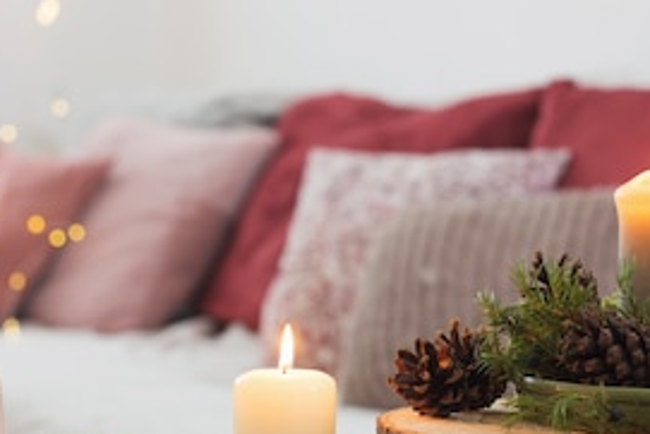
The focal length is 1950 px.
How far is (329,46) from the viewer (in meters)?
3.76

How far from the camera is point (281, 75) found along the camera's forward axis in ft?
13.1

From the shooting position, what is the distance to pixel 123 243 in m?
3.17

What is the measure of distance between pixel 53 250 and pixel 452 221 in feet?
4.14

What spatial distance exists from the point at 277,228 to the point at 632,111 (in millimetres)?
783

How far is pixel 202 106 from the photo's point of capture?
3.51 m

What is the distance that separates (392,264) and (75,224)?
47.5 inches

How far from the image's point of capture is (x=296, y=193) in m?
3.01

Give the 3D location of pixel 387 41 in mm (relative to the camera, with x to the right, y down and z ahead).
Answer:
(112, -315, 3516)

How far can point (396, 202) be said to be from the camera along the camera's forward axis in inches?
100

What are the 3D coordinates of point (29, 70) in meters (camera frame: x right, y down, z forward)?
(-0.67, -0.33, 4.43)

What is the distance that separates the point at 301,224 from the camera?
2.68 metres

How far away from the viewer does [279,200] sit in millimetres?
3025

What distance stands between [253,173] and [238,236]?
0.14m

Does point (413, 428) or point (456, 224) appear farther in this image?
point (456, 224)

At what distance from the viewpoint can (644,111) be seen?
7.68 ft

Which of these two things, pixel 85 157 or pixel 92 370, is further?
pixel 85 157

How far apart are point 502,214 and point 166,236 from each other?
107 centimetres

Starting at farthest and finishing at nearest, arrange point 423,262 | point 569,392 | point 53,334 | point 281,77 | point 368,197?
point 281,77 → point 53,334 → point 368,197 → point 423,262 → point 569,392

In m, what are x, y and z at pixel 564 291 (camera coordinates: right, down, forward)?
(0.13, 0.04, 1.09)

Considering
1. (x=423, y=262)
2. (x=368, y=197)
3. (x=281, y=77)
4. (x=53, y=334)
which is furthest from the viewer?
(x=281, y=77)

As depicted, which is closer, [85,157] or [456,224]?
[456,224]

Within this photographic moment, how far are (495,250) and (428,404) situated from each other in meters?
1.03
